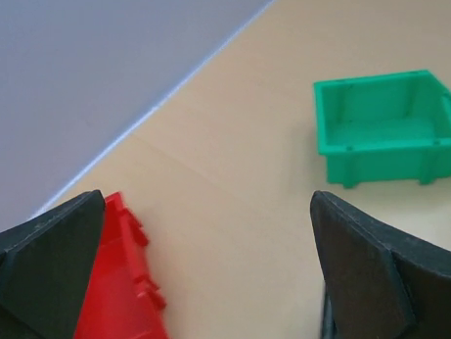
The red plastic bin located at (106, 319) sits 37.2 centimetres from the gripper's fingertips.
